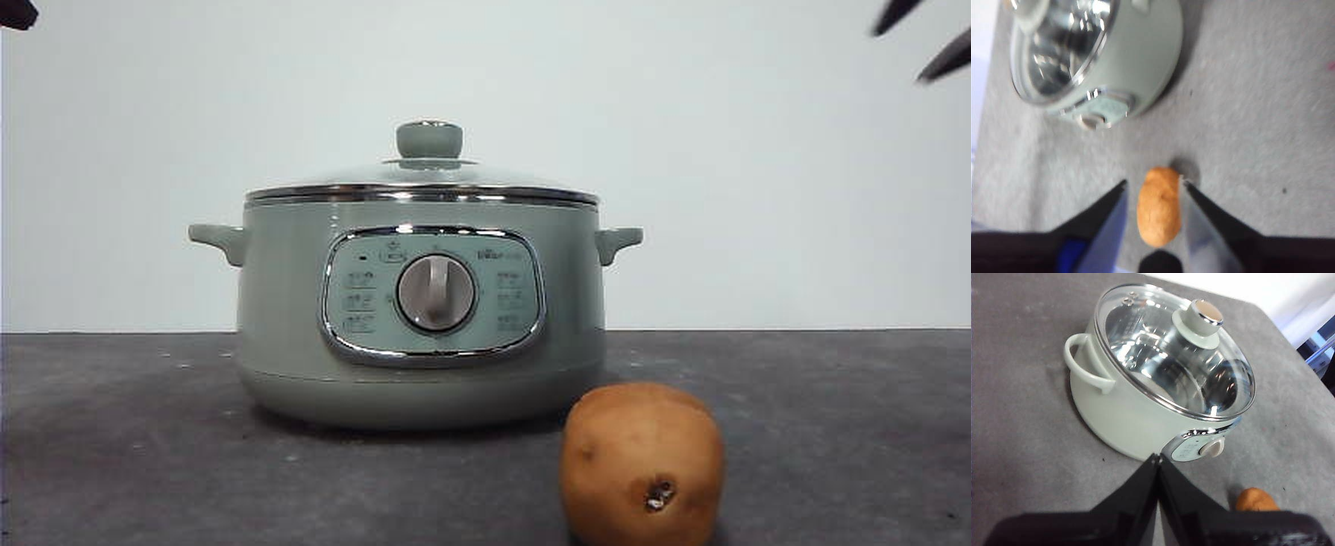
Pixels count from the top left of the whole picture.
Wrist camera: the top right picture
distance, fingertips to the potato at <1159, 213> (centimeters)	18.0
